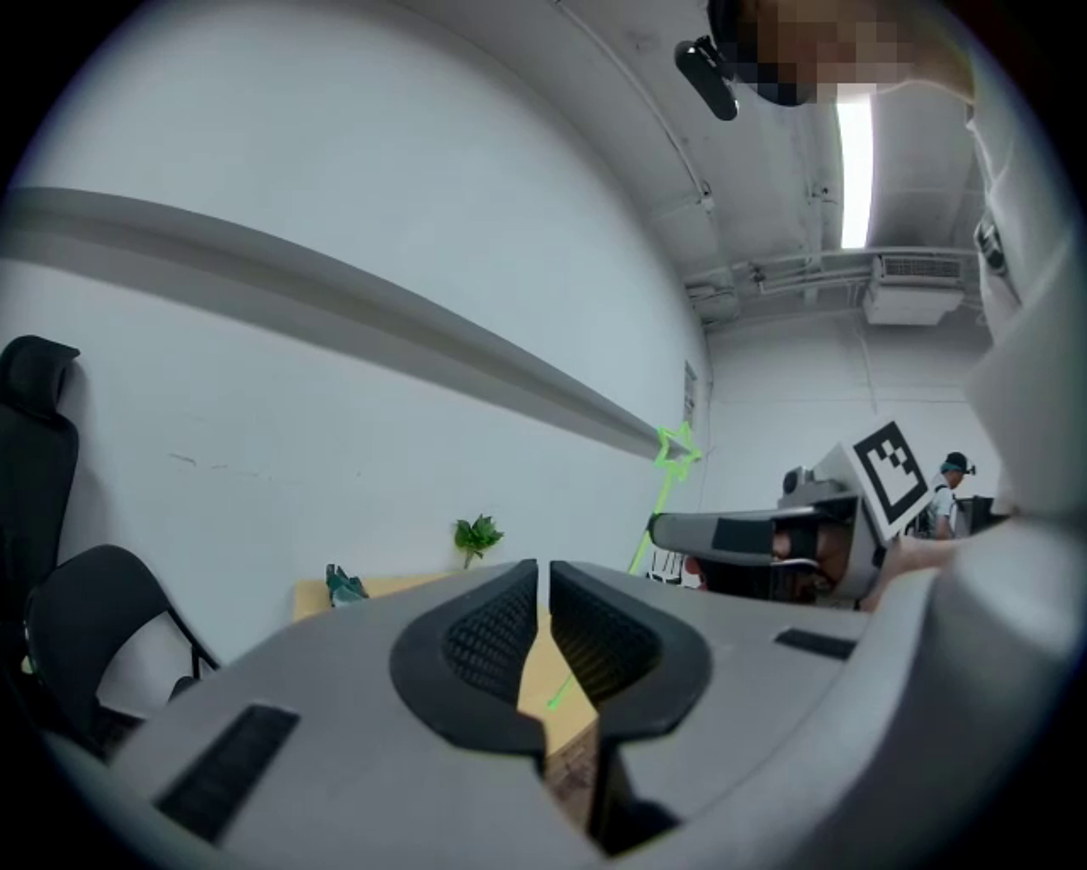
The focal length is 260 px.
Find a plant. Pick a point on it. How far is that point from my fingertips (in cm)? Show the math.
Where the fingertips would meet: at (562, 552), depth ≈ 11.0 cm
Plant: at (478, 536), depth ≈ 83.7 cm
Forward = object depth - fingertip depth = 83.7 - 11.0 = 72.7 cm
Right of the fingertips ≈ -23.9 cm
Down from the fingertips ≈ 29.7 cm
Straight-line distance = sqrt(forward^2 + right^2 + down^2) = sqrt(72.7^2 + (-23.9)^2 + 29.7^2) = 82.1 cm
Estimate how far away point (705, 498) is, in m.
2.488
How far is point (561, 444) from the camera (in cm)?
118.1
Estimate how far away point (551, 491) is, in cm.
113.6
